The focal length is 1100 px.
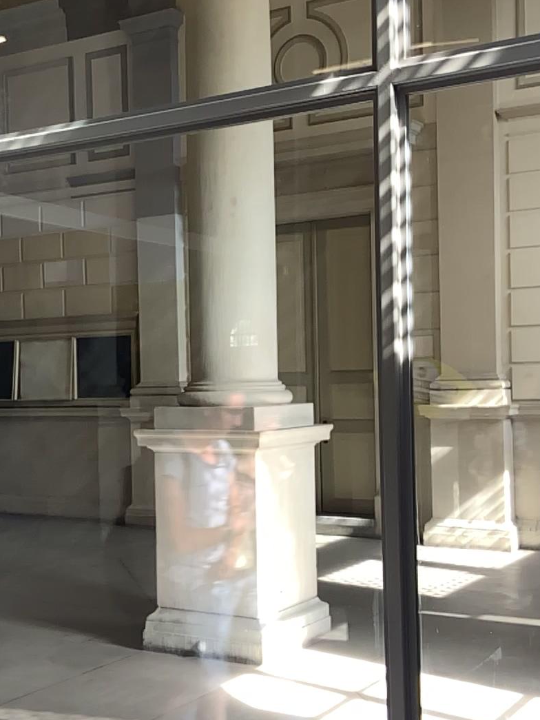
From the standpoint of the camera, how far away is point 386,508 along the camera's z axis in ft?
8.23

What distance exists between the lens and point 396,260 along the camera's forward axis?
2.50 m

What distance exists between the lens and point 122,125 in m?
2.96

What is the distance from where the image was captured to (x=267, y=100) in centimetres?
275

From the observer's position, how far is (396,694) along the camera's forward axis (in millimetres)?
2577

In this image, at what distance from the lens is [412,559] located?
255cm

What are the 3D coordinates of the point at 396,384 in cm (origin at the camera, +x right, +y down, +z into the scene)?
(29, 5, 252)

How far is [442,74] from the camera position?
8.36 ft

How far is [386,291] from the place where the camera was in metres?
2.49

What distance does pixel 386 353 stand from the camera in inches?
98.7
